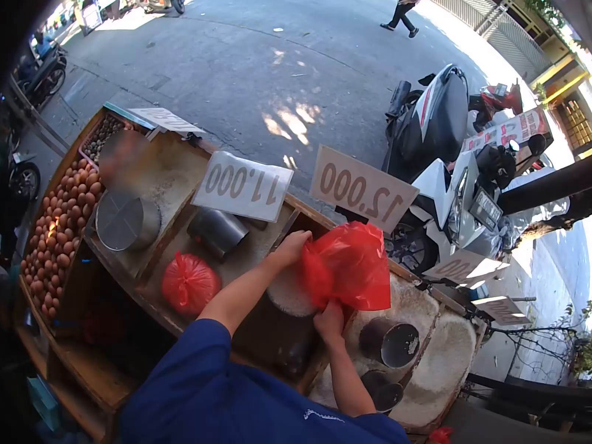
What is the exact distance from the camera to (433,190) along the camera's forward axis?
94.1 cm

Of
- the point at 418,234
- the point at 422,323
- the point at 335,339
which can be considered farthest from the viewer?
the point at 418,234

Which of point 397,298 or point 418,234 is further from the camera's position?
point 418,234

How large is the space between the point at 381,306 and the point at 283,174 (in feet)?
1.401

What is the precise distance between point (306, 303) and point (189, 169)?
0.601 meters

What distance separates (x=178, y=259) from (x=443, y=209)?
1.069m

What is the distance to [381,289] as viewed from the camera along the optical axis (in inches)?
21.73

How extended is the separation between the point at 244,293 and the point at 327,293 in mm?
280

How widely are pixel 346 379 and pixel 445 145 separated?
135.4cm

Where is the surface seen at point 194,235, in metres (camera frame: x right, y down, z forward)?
(-0.295, 0.035, 0.611)

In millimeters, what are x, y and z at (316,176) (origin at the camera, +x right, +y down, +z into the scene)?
(47, -105, 516)

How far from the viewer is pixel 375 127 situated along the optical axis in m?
1.815

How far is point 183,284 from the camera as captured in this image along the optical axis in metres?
0.548

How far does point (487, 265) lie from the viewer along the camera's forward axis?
419 mm

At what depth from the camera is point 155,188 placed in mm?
693

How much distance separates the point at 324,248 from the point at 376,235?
14.2cm

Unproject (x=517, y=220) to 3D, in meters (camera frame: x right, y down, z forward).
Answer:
(1.523, -0.028, 1.011)

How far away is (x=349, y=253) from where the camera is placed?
560 millimetres

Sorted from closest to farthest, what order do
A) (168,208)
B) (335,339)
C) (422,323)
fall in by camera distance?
1. (335,339)
2. (422,323)
3. (168,208)

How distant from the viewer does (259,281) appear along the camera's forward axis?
44.8 cm

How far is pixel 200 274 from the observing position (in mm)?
573

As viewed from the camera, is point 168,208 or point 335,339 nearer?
point 335,339
